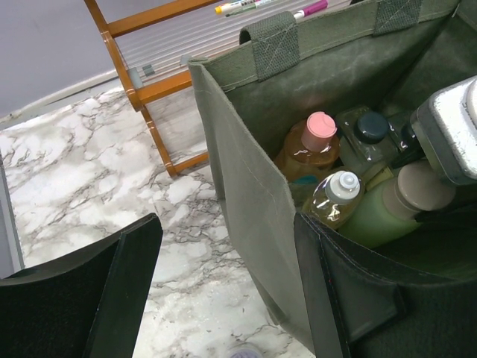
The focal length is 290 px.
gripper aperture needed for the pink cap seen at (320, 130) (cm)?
2.8
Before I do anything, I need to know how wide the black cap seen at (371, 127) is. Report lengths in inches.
1.4
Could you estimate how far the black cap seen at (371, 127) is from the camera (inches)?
12.4
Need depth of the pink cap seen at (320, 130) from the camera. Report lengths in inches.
11.4
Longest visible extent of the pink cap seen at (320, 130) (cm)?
3.9
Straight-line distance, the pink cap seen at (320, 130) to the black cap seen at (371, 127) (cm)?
6.9
